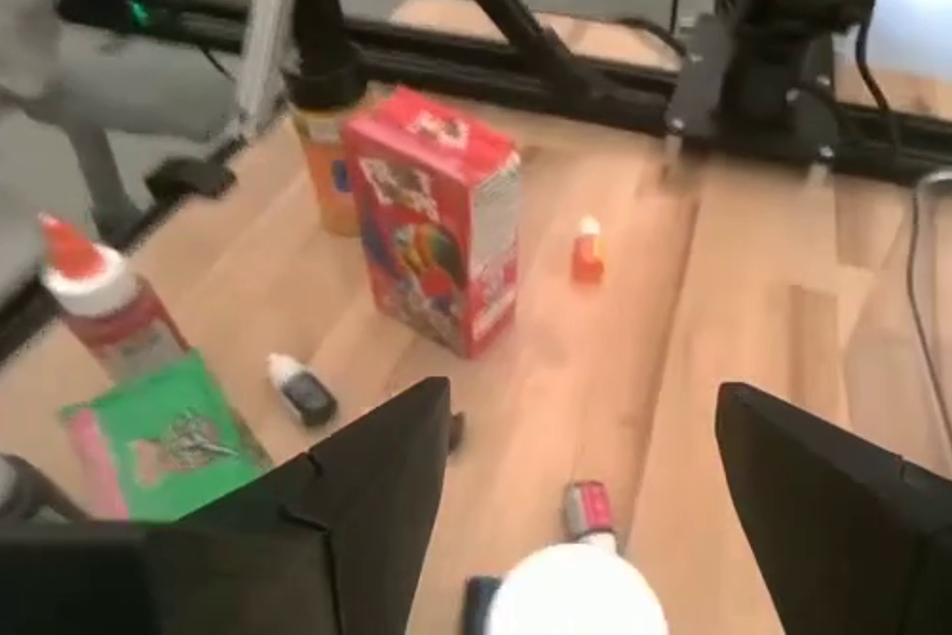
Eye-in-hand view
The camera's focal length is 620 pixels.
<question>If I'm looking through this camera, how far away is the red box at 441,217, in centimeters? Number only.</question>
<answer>27.5</answer>
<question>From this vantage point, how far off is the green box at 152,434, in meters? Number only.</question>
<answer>0.164</answer>
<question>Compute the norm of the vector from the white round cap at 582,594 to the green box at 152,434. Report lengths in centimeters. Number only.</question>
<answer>12.1</answer>
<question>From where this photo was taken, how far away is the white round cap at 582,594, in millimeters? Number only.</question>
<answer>157</answer>
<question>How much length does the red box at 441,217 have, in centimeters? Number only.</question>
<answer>13.6</answer>
